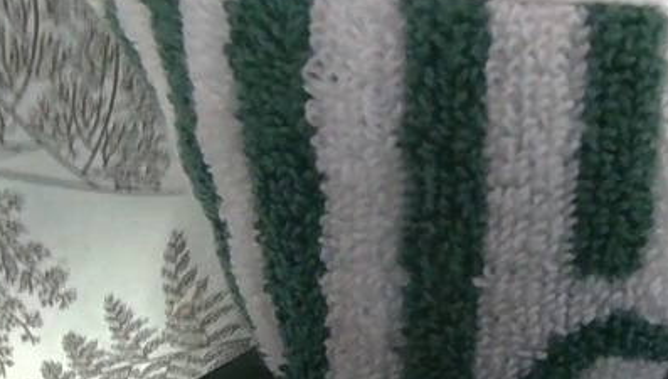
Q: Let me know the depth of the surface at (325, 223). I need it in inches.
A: The depth is 3.0 in.
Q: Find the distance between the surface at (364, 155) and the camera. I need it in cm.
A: It's 7.3 cm away.
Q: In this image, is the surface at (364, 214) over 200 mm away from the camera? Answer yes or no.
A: no
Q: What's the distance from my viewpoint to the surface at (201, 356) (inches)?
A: I'd say 7.5 in.
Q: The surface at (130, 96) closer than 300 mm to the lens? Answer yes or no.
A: yes
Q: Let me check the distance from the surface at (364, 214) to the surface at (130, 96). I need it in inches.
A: My estimate is 3.7 in.
